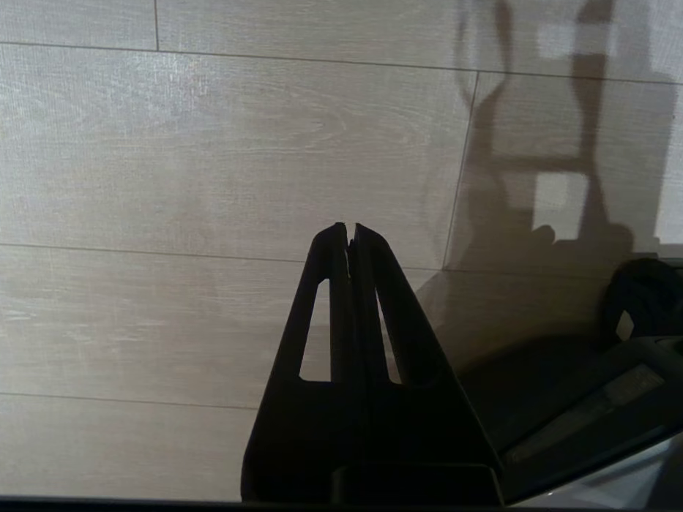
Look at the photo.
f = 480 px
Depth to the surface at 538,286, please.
Roughly 51.9 centimeters from the viewpoint.
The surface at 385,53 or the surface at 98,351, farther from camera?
The surface at 98,351 is deeper.
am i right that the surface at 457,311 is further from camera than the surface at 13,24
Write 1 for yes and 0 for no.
1
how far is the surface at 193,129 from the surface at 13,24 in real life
Straight line: 17.6 centimeters.
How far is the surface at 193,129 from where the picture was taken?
Close to 43.8 centimeters.
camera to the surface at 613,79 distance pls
Close to 44.1 centimeters.
